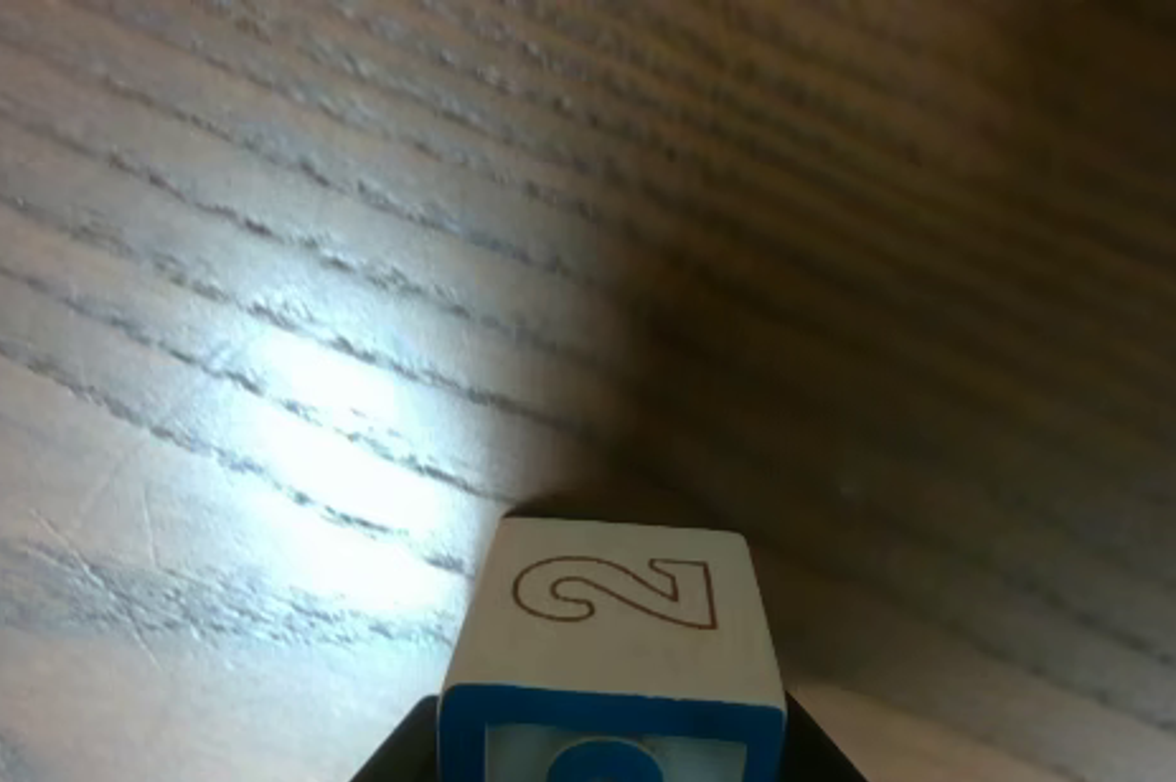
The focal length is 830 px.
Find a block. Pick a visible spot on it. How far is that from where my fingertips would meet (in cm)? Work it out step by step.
Where the fingertips would meet: pixel (587, 755), depth ≈ 9.5 cm
Block: pixel (610, 699), depth ≈ 7.3 cm
Ahead = object depth − fingertip depth = 7.3 − 9.5 = -2.2 cm
Right of the fingertips ≈ 0.2 cm
Down from the fingertips ≈ -1.3 cm
Straight-line distance = √(ahead² + right² + down²) = √((-2.2)² + 0.2² + (-1.3)²) = 2.6 cm
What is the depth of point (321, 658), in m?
0.11
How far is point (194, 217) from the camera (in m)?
0.09
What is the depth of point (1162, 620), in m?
0.10
